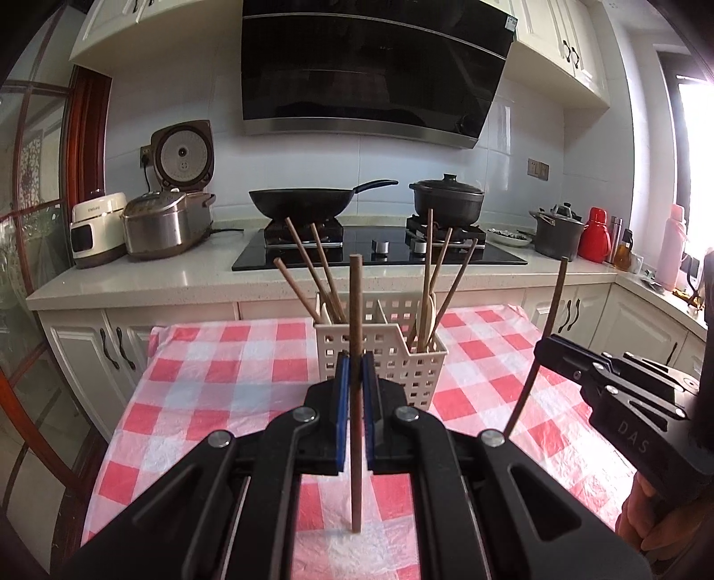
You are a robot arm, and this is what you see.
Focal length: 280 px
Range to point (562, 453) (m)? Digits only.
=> 0.244
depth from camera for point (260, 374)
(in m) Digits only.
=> 0.405
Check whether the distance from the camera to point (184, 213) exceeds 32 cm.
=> Yes.
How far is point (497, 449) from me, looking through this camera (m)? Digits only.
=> 0.061
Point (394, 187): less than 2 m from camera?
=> Yes.
